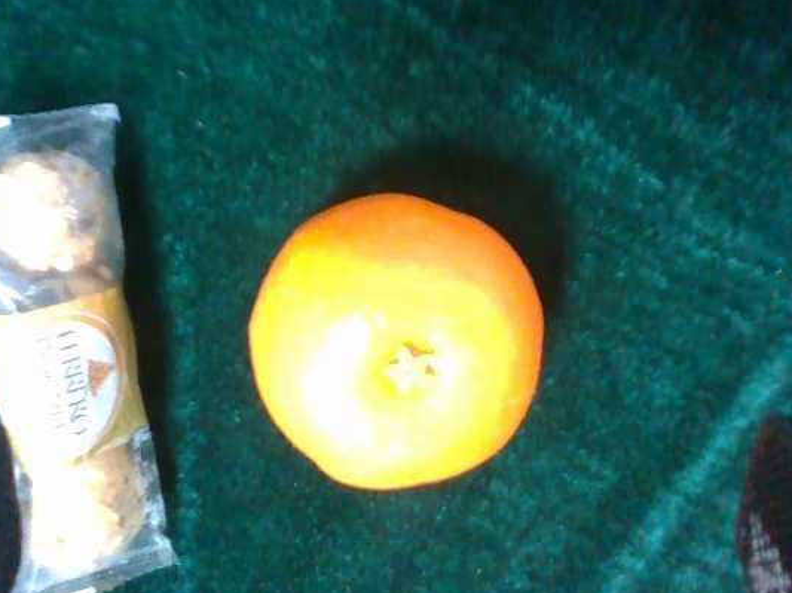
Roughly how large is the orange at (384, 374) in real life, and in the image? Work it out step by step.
Actual span ≈ 7.1 cm
Edges: (346, 483), (444, 207)
Span in the image = √((444 − 346)² + (483 − 207)²) = 293 px
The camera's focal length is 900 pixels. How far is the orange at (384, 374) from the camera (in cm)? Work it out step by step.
Distance from the camera = focal length × actual span ÷ span in the image = 900 × 7.1 ÷ 293 = 21.8 cm
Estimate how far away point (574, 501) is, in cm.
27.6
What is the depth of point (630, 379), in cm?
26.6
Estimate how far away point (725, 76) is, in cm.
24.6
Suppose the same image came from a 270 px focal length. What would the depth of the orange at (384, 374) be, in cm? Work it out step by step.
Distance from the camera = focal length × actual span ÷ span in the image = 270 × 7.1 ÷ 293 = 6.5 cm
